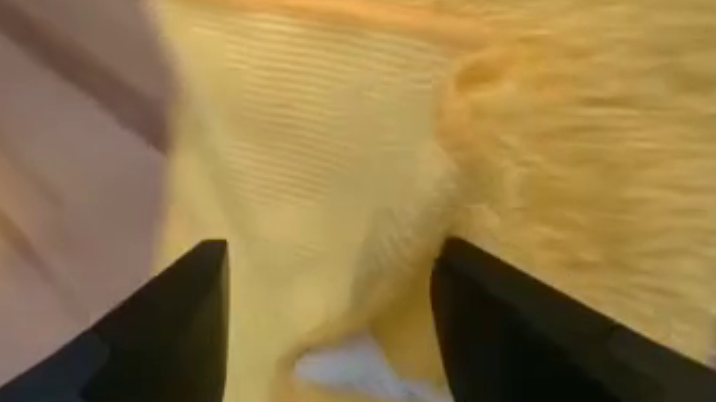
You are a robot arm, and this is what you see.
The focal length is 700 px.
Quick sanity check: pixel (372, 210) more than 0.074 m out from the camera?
Yes.
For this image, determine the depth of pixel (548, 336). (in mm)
About 76 mm.
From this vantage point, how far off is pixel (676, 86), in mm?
About 115 mm.
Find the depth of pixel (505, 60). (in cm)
About 13.2 cm.
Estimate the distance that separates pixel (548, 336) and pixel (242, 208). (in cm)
About 12.4 cm.
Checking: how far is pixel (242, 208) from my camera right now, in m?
About 0.188 m.
